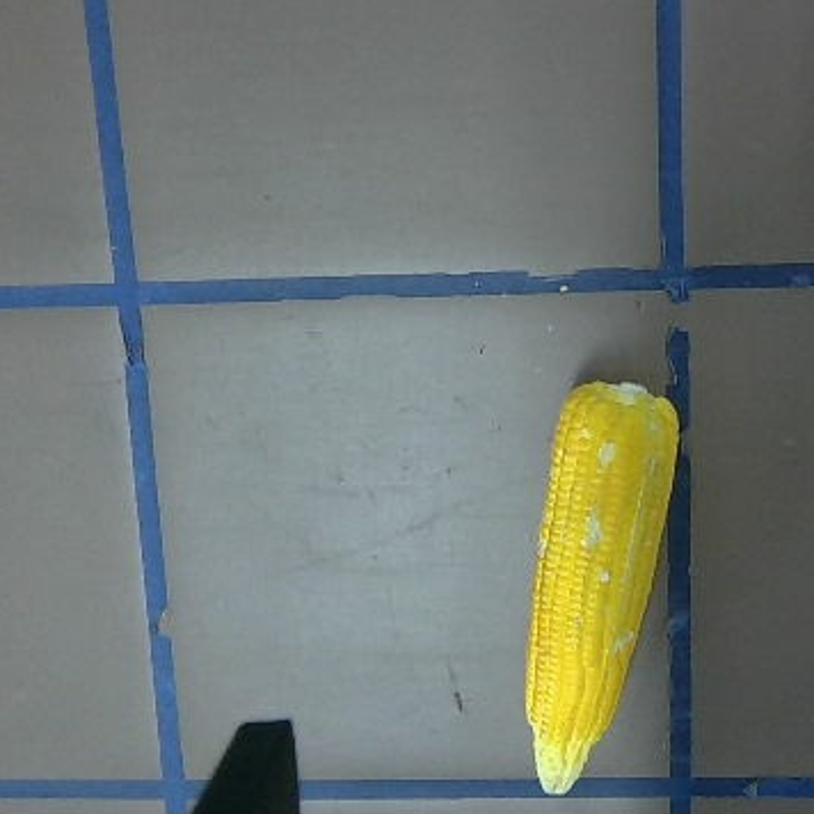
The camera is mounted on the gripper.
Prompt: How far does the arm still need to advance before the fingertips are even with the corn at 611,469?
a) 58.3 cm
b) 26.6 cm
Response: b

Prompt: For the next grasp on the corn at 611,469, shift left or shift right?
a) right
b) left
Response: a

